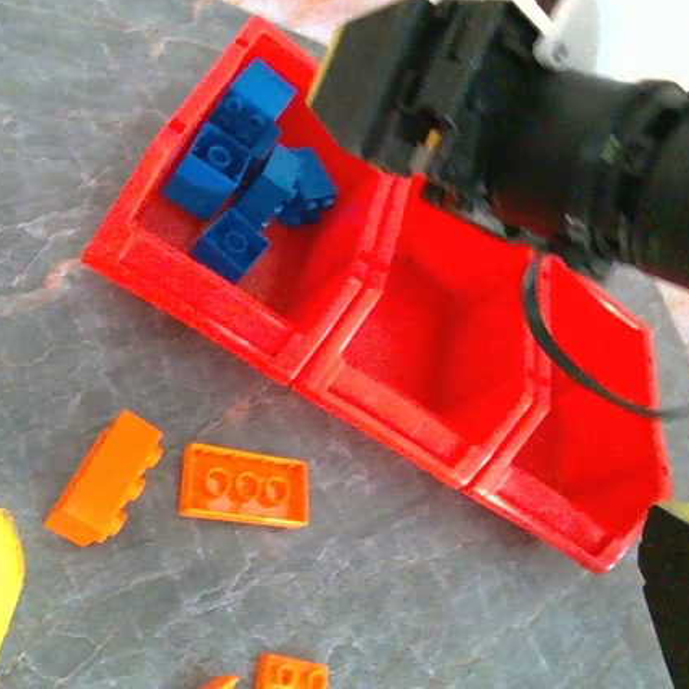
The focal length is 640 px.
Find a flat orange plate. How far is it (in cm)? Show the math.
Location: (244, 486)
Opposite edges: (242, 521), (249, 452)
Span in the image = sqrt((249 - 242)**2 + (521 - 452)**2) = 69 px
Real span ~ 3.4 cm
Distance = focal length * real span / span in the image = 640 * 3.4 / 69 = 31.5 cm
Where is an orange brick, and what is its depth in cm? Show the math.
Location: (104, 476)
Opposite edges: (72, 541), (148, 423)
Span in the image = sqrt((148 - 72)**2 + (541 - 423)**2) = 140 px
Real span ~ 5.4 cm
Distance = focal length * real span / span in the image = 640 * 5.4 / 140 = 24.7 cm
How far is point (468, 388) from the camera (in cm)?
39.8
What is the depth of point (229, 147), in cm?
36.2
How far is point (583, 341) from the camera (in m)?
0.483
